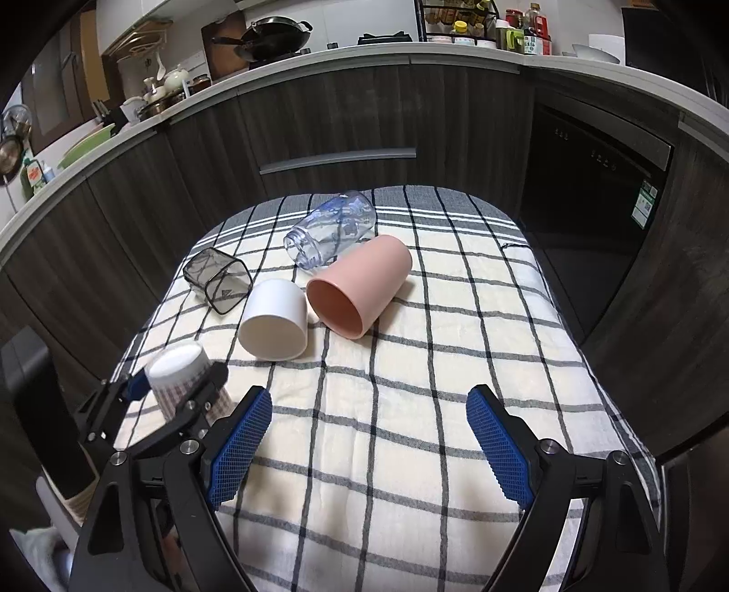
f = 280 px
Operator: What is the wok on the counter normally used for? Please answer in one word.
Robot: Cooking
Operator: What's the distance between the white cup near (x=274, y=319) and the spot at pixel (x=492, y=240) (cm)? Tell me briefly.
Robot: Approximately 32.5cm.
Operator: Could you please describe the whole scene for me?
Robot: Several cups and a clear container lie on a checked cloth in a kitchen, with a black gripper in the foreground. Behind them are dark wood-look cabinets with a pale countertop. Various kitchen items sit on the counter, including a dark wok.
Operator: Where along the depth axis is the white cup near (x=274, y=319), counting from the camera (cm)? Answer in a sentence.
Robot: It's about 24.2cm away.
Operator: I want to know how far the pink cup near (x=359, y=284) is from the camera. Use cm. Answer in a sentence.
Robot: That's 25.5cm.
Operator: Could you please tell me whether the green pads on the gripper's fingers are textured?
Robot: The pads on the gripper's fingers do look textured, but they are blue rather than green.
